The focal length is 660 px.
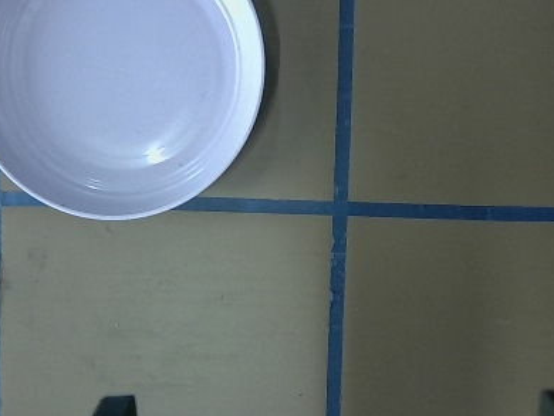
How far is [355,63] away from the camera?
42.5 centimetres

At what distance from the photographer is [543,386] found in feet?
1.45

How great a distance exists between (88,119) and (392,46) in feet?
0.68

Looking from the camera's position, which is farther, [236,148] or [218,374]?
[218,374]

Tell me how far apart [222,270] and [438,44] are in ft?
0.68

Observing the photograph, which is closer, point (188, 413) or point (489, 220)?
point (489, 220)

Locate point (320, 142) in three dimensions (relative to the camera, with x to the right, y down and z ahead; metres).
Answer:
(0.029, -0.043, 0.433)

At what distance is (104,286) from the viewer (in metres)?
0.46

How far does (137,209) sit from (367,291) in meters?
0.16

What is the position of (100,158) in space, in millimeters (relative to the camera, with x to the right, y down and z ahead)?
(-119, -34, 442)

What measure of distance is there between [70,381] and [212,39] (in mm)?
255

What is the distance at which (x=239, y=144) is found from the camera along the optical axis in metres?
0.41

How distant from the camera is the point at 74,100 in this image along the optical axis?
439 mm

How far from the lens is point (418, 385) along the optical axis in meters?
0.45

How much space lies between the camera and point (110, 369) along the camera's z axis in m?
0.46

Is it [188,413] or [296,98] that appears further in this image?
[188,413]

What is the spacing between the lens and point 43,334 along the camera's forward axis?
464mm

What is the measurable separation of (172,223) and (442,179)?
183mm

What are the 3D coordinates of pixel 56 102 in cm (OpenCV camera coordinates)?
(-14.8, -7.1, 43.9)

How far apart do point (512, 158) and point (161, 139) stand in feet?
0.76

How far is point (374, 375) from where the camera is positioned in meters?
0.45
